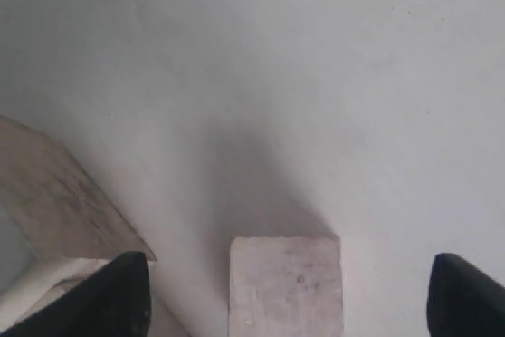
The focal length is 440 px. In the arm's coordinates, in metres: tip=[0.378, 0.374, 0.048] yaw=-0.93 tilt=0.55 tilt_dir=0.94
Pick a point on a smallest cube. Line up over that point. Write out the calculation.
Smallest cube: pixel (285, 303)
Spot straight below the gripper: (299, 271)
Offset right in the picture: about -0.004 m
Offset up in the picture: about -0.011 m
Picture right, in the arm's axes = (cos(yaw), sin(yaw)) = (cos(-0.93), sin(-0.93)) = (0.598, -0.802)
Picture up, in the arm's axes = (-sin(yaw), cos(yaw)) = (0.802, 0.598)
Move = offset right * picture right + offset up * picture up = -0.004 * (0.598, -0.802) + (-0.011) * (0.802, 0.598) = (-0.011, -0.003) m
Target = tip + move = (0.378, 0.374) + (-0.011, -0.003) = (0.367, 0.371) m
Length of the move = sqrt((-0.011)^2 + (-0.003)^2) = 0.011 m
Lined up to begin with (within 0.02 m)? 0.011 < 0.02, so yes
